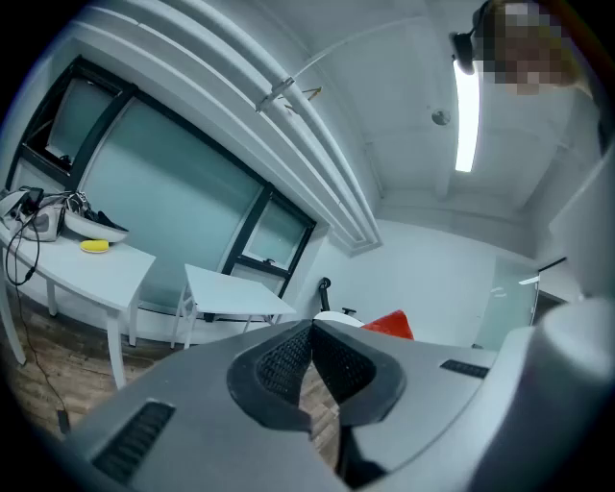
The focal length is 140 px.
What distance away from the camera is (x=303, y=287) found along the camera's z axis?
6.032 ft

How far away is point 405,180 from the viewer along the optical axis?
227.0 centimetres

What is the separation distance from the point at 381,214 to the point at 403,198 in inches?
21.07

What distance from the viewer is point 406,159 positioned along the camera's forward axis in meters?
1.859

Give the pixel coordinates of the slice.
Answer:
(390, 326)

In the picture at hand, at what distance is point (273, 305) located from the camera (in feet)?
3.480

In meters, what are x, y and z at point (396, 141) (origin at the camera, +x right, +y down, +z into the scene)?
(1.278, -1.529, 1.653)

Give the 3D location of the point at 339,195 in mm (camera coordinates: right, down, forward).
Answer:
(336, -552, 1505)

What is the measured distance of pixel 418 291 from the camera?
174.1cm

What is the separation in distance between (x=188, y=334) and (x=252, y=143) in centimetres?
141.7

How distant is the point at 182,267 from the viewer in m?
1.090

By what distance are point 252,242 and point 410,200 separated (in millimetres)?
2749

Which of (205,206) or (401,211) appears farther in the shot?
(401,211)

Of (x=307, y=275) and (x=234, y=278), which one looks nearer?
(x=234, y=278)

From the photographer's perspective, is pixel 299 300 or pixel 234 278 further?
pixel 299 300

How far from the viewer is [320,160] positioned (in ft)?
3.675

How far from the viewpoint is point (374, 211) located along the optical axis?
2597mm

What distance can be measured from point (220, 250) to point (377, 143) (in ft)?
8.408
